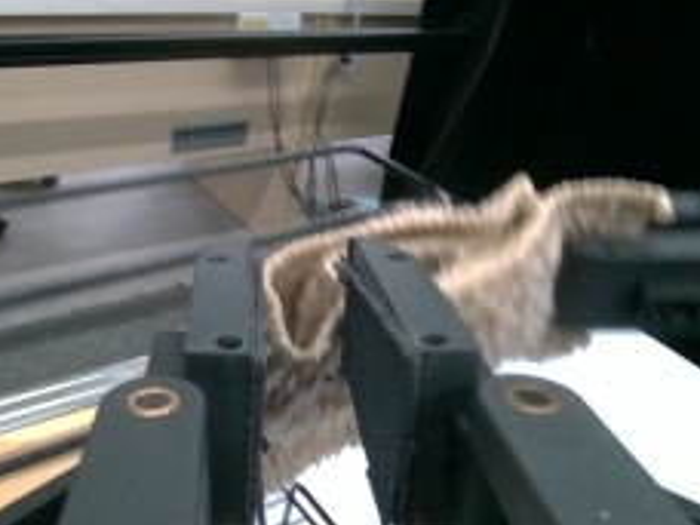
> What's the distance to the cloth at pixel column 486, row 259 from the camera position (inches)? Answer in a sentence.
From the viewpoint of this photo, the cloth at pixel column 486, row 259 is 6.3 inches away.
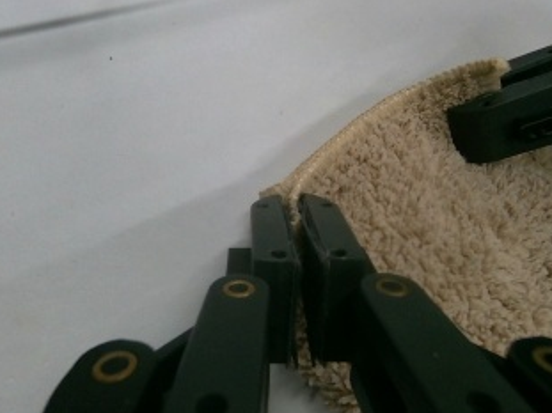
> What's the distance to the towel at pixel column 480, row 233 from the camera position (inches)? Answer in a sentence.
From the viewpoint of this photo, the towel at pixel column 480, row 233 is 4.9 inches away.
